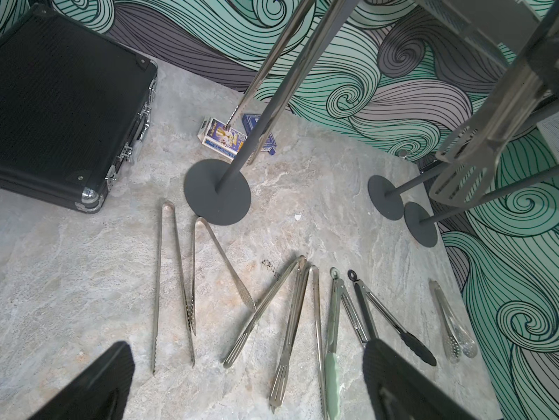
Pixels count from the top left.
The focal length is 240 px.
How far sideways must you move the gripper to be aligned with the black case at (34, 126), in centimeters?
Left: 30 cm.
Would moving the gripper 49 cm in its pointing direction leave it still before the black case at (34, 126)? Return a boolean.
False
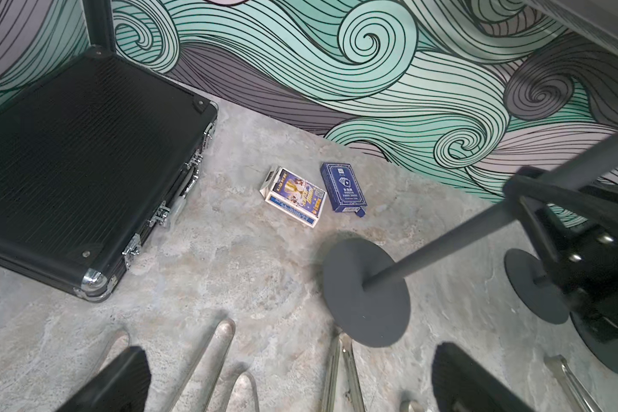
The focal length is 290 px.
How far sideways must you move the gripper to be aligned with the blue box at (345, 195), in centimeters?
Right: 10 cm.
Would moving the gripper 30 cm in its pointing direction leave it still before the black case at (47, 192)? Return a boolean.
False
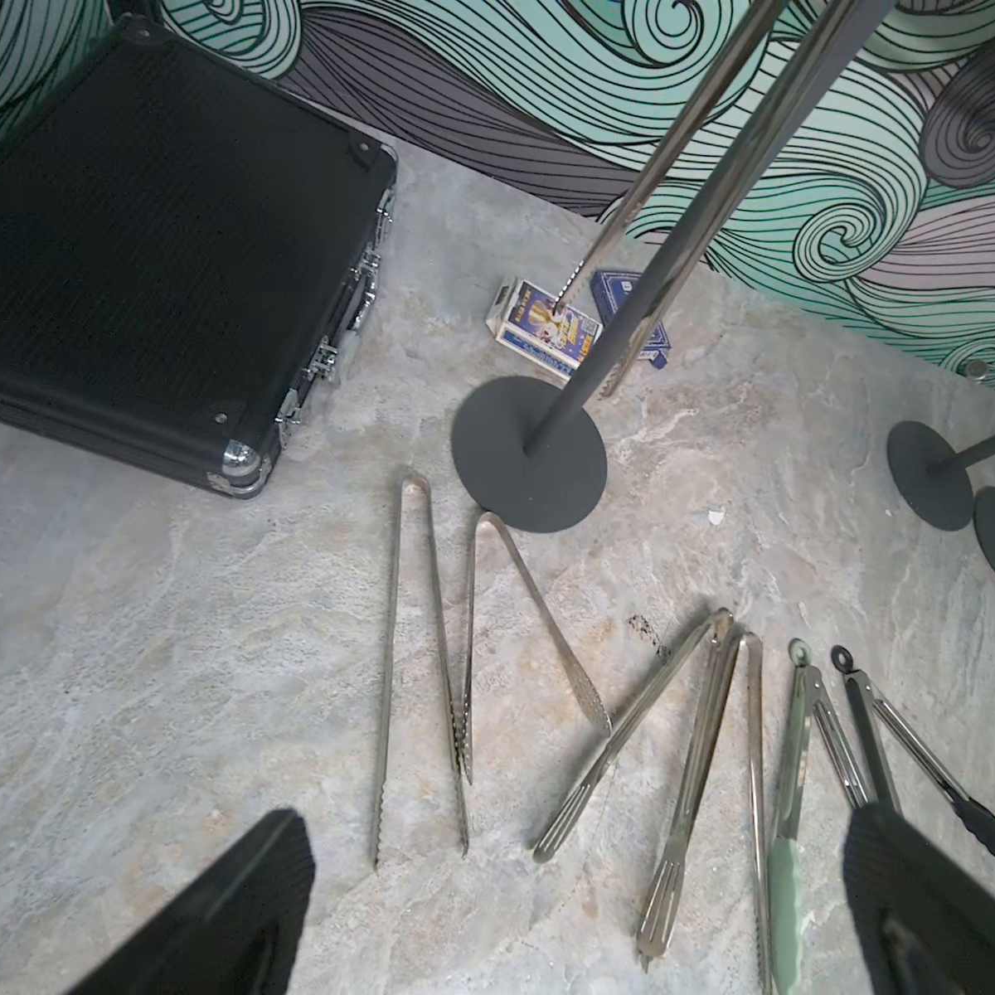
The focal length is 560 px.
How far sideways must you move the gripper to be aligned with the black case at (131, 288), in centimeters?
Left: 28 cm.
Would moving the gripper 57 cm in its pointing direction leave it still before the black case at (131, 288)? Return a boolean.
False
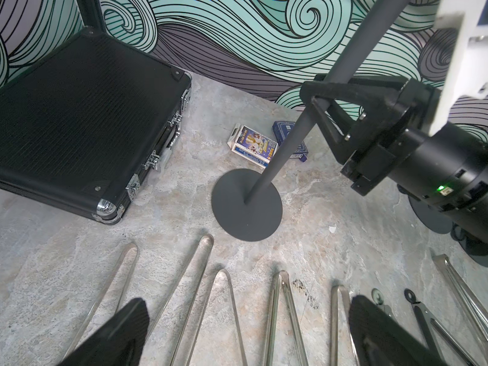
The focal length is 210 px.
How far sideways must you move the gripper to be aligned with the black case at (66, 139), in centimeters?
Left: 26 cm.
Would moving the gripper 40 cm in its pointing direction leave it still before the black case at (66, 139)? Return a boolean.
False
